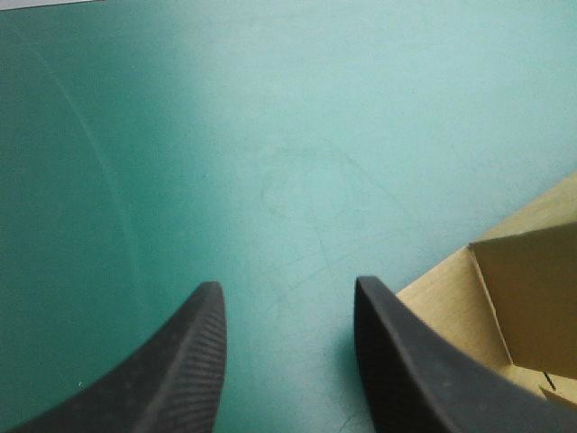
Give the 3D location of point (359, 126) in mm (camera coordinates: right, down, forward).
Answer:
(73, -67, 440)

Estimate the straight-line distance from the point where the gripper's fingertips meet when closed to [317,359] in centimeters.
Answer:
23.5

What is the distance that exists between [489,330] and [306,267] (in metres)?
0.149

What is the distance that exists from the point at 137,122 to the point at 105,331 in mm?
195

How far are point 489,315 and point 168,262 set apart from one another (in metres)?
0.260

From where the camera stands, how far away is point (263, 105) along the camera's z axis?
1.465 ft

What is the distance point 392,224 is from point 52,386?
290mm

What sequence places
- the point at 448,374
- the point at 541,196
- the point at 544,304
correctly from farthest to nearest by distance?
the point at 541,196 → the point at 544,304 → the point at 448,374

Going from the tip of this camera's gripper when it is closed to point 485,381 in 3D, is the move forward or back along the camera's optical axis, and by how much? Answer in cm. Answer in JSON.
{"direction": "back", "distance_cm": 5.0}

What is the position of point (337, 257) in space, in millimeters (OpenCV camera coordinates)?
(44, 53, 374)

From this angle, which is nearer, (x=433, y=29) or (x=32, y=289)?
(x=32, y=289)

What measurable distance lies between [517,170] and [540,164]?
0.94 inches

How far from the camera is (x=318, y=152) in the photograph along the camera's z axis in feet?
1.389

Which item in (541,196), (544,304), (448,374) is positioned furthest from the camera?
(541,196)

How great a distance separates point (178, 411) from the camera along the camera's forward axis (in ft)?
0.242

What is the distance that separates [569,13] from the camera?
0.532 meters

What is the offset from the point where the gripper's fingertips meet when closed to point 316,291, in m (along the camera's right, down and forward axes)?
(0.024, 0.047, 0.239)

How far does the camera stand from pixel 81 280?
13.98 inches

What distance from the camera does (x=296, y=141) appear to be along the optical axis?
1.404ft

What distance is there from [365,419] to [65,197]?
30.1 cm

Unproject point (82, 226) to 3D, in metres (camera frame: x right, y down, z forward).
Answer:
(-0.170, 0.027, 0.376)

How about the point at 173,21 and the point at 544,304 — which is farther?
the point at 173,21

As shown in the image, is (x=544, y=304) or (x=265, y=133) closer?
(x=544, y=304)

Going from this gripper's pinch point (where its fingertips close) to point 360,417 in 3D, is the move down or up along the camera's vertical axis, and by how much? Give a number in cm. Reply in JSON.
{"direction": "down", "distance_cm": 12.6}

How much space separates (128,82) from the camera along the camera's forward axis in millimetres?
452

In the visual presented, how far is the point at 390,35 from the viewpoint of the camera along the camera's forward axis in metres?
0.503

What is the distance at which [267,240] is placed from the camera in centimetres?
37.8
